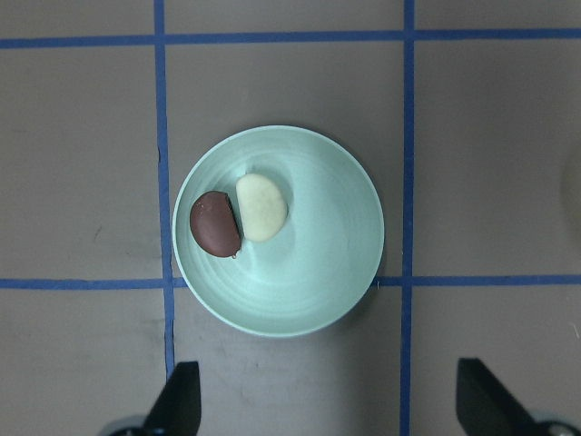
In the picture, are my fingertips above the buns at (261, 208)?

nope

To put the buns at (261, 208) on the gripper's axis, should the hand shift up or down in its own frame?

up

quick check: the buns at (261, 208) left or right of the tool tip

left

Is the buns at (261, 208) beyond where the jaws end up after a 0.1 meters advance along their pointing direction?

yep

